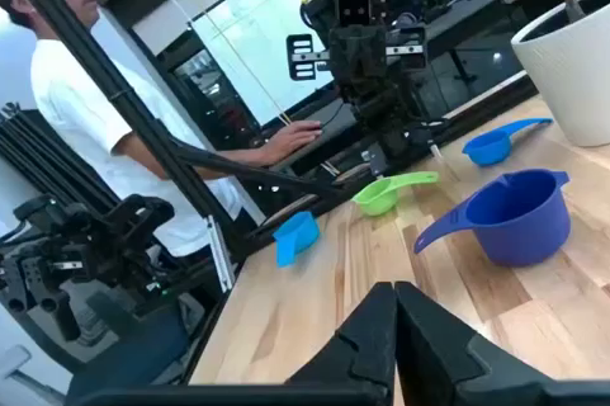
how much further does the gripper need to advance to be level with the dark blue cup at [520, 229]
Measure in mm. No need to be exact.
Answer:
217 mm.
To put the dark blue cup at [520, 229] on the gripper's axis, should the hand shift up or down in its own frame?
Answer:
Down.
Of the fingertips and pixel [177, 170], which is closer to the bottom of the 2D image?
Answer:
The fingertips.
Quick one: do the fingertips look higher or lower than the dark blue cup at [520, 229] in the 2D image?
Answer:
Lower.
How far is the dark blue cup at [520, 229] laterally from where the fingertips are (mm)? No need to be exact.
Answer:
Right 122 mm.
